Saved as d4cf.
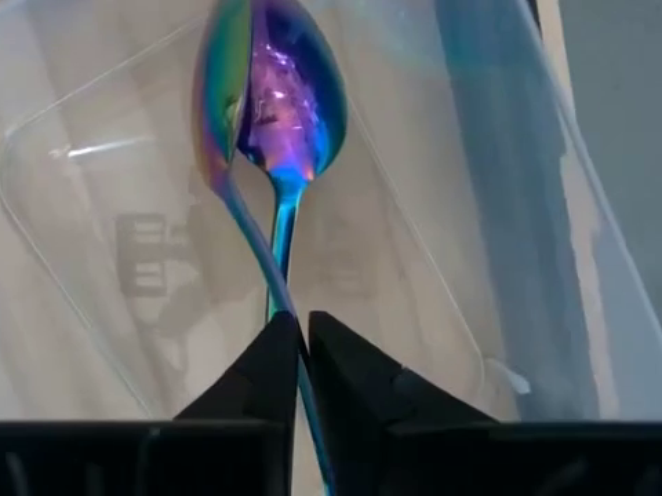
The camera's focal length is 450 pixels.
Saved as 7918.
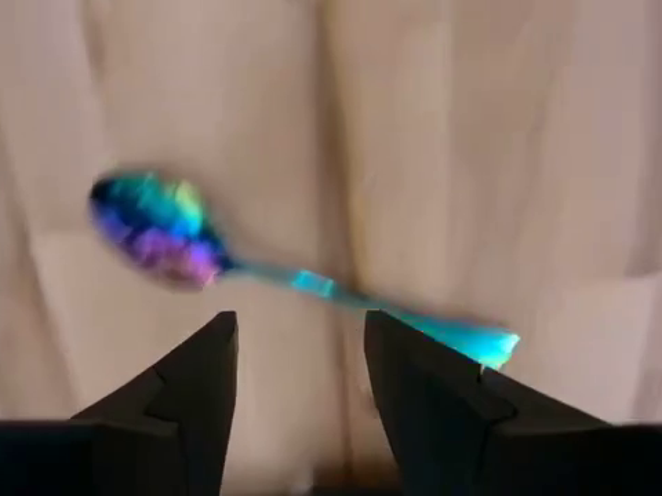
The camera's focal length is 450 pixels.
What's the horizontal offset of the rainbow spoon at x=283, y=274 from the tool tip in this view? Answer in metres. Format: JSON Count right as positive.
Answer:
{"right_m": -0.003}
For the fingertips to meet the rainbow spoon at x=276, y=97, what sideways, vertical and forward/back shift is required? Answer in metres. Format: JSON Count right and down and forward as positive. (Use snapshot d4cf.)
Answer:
{"right_m": -0.008, "down_m": -0.052, "forward_m": 0.021}
